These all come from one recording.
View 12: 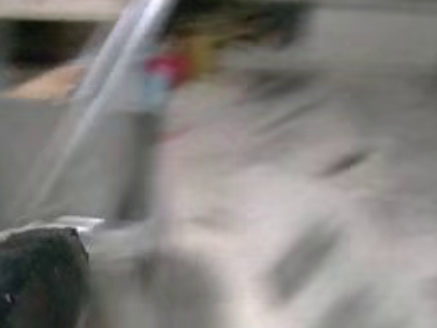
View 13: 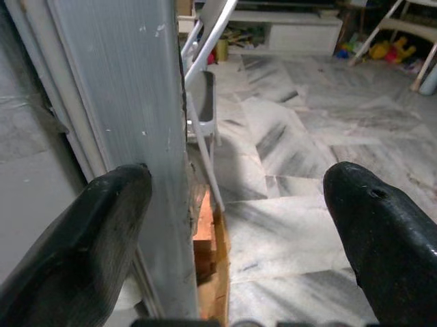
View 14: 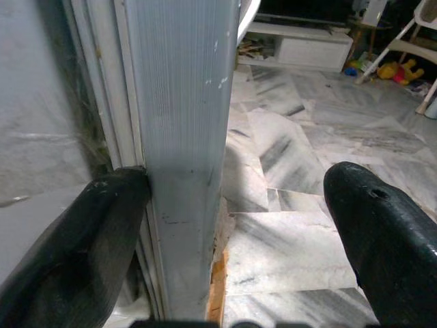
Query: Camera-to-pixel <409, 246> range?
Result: 0.061m
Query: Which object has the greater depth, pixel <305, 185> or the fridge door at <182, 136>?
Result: pixel <305, 185>
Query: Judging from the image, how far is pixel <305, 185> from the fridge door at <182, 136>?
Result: 1.193m
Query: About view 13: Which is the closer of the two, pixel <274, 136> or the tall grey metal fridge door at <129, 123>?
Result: the tall grey metal fridge door at <129, 123>
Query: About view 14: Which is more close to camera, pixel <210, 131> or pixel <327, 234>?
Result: pixel <210, 131>
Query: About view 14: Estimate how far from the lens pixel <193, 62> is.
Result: 0.076m
